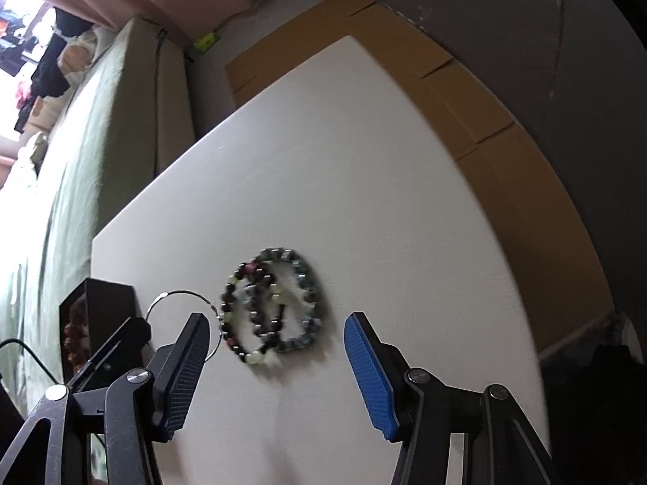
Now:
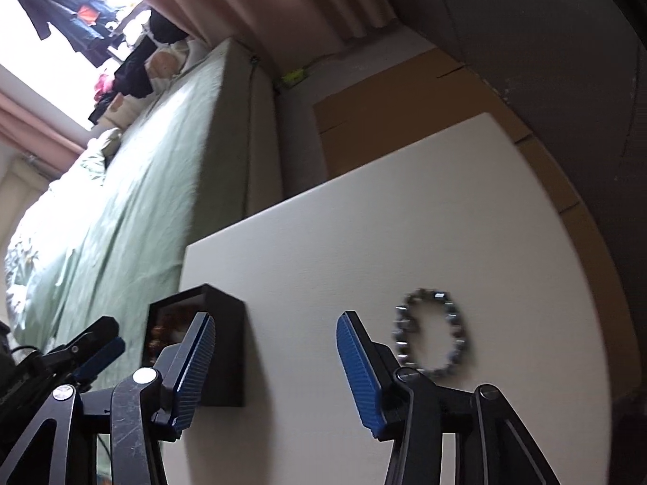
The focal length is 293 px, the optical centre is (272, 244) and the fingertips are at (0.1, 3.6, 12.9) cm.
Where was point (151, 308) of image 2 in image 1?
[61, 308]
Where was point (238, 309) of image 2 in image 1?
[128, 296]
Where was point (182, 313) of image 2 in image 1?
[83, 308]
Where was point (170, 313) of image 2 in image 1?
[75, 310]
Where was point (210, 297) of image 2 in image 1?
[90, 290]
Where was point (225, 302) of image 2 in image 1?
[110, 291]
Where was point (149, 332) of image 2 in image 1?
[62, 331]
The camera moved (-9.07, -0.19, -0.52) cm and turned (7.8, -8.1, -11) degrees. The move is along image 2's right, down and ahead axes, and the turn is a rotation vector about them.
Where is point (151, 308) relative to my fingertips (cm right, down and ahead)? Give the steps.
Match in image 1: (61, 308)
Lens distortion: too large to triangulate
Estimated depth: about 31.5 cm
Right of the camera: about -14.2 cm
Down from the camera: about 7.4 cm
Offset = (right, down, depth) - fingertips = (-14.2, 7.4, 31.5) - (0.1, 3.6, 12.9) = (-14.3, 3.8, 18.6) cm
Between the fingers? no
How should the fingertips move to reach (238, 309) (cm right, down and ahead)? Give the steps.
Match in image 1: (128, 296)
Lens distortion: too large to triangulate
Estimated depth: about 29.7 cm
Right of the camera: about -3.5 cm
Down from the camera: about 6.8 cm
Offset = (right, down, depth) - fingertips = (-3.5, 6.8, 29.7) - (0.1, 3.6, 12.9) = (-3.6, 3.2, 16.8) cm
Between the fingers? no
